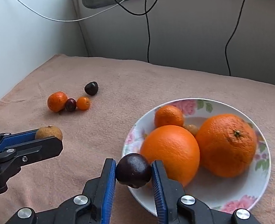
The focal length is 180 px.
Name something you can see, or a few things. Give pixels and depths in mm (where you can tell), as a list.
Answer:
- dark plum [133, 171]: 113 mm
- back orange [226, 145]: 169 mm
- flowered bowl [244, 199]: 152 mm
- smaller mandarin [168, 116]: 221 mm
- small yellowish fruit [191, 129]

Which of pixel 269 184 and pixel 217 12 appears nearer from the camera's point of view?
pixel 269 184

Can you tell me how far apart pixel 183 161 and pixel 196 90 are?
0.20 meters

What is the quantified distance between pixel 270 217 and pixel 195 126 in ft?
0.51

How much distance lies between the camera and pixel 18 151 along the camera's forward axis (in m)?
0.12

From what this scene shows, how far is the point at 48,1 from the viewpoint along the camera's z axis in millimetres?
448

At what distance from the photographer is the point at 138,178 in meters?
0.11

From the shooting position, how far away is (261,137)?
0.20 meters

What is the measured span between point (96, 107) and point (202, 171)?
21.2 centimetres

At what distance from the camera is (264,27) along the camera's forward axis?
1.113 feet

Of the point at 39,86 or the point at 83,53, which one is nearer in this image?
the point at 39,86

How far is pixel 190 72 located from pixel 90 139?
241mm

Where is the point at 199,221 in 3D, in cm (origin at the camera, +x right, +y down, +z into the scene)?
(2.6, 4.4, 6.3)

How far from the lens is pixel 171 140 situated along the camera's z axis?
0.17m

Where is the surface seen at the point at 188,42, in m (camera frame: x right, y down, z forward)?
(0.138, -0.188, 0.466)

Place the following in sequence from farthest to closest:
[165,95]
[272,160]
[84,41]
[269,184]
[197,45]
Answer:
[84,41]
[197,45]
[165,95]
[272,160]
[269,184]

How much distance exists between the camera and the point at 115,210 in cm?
18.9

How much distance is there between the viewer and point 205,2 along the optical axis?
0.37 metres
